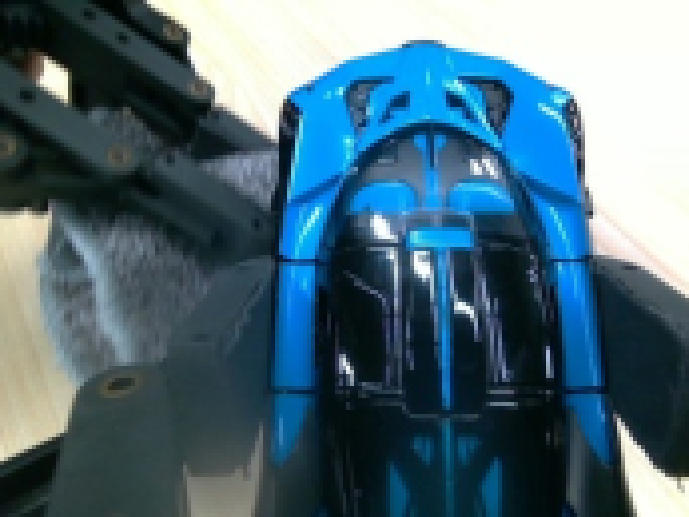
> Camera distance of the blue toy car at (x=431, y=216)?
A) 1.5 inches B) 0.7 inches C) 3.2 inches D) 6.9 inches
C) 3.2 inches
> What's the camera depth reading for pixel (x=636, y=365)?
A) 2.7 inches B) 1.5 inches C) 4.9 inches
A) 2.7 inches
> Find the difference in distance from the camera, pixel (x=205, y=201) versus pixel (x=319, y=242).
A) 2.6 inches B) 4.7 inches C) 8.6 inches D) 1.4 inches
D) 1.4 inches
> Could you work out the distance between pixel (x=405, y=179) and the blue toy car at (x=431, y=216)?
0.4 inches.
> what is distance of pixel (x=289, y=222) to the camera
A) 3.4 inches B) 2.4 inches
A) 3.4 inches
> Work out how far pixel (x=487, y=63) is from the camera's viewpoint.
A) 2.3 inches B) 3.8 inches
B) 3.8 inches
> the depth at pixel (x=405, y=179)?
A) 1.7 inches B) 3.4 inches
B) 3.4 inches
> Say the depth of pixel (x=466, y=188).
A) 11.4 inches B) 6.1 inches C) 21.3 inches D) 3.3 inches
D) 3.3 inches
